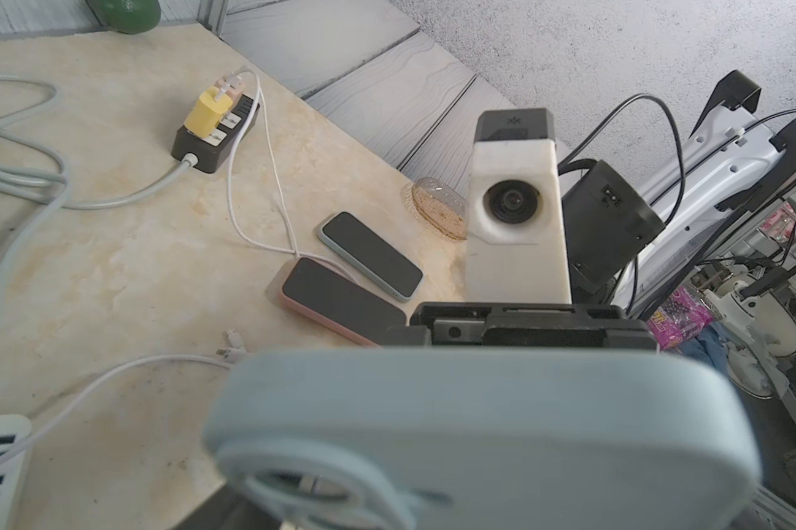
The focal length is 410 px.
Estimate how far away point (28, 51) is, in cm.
39.9
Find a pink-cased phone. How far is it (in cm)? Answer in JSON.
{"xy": [339, 303], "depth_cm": 36.7}
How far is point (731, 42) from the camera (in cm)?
67.7
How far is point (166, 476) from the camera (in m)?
0.263
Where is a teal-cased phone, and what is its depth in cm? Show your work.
Location: (373, 253)
Endpoints: (326, 219), (415, 291)
Size in the image = sqrt((415 - 326)^2 + (291 - 219)^2) = 114 px
Physical size ≈ 11.3 cm
Distance from the camera = focal length * physical size / size in the image = 410 * 11.3 / 114 = 40.6 cm
